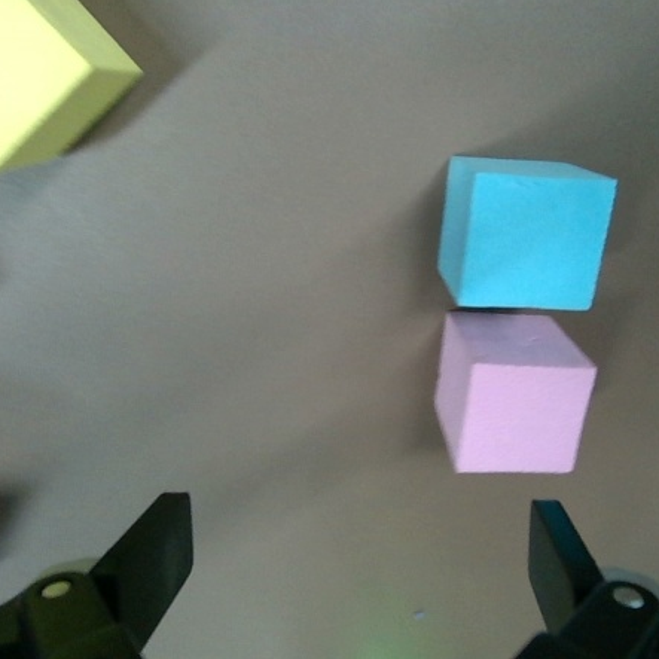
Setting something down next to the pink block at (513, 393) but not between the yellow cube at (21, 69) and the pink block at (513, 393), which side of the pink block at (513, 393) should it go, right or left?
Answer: Right
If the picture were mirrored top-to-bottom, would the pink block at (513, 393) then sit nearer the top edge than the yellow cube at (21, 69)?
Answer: Yes
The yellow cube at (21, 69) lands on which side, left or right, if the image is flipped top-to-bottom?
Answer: Left
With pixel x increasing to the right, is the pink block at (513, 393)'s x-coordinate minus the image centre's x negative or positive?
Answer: Positive
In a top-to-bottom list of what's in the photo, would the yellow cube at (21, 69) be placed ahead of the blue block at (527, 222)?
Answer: Yes
